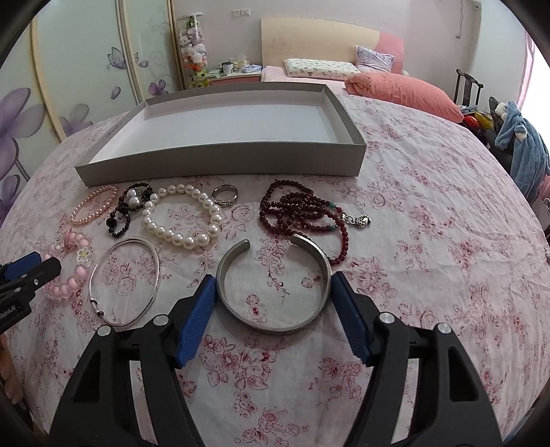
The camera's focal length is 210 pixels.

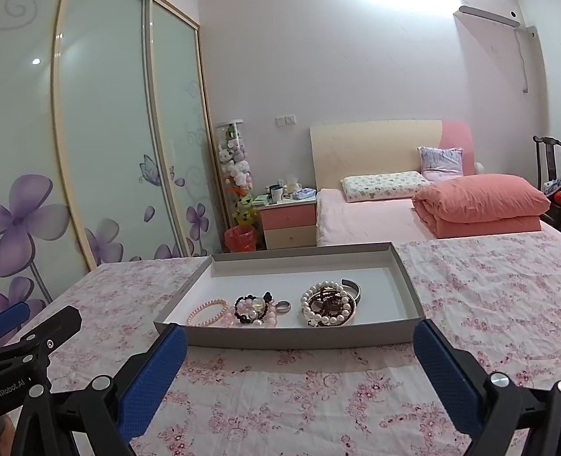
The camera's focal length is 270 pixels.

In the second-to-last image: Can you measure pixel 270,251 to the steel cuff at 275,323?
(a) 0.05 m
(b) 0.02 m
(a)
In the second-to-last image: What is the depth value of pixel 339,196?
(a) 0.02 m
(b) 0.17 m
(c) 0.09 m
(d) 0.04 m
(b)
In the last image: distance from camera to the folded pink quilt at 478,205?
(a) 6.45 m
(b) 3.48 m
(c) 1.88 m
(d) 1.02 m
(d)
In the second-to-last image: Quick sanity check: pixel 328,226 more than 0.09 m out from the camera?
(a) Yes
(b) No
(a)
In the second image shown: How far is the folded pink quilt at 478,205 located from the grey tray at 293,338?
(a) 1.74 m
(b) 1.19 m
(b)
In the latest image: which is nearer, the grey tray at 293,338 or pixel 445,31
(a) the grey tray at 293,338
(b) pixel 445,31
(a)
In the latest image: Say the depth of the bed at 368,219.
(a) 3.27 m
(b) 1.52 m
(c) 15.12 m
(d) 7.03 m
(b)
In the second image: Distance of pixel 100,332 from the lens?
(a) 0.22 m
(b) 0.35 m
(b)
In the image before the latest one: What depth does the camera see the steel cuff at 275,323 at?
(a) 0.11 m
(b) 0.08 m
(a)
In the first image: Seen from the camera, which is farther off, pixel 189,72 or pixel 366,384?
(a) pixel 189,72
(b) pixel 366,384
(a)
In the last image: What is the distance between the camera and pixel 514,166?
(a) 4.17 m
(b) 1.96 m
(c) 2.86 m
(b)
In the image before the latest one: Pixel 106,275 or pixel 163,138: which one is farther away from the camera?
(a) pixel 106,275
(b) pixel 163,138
(b)
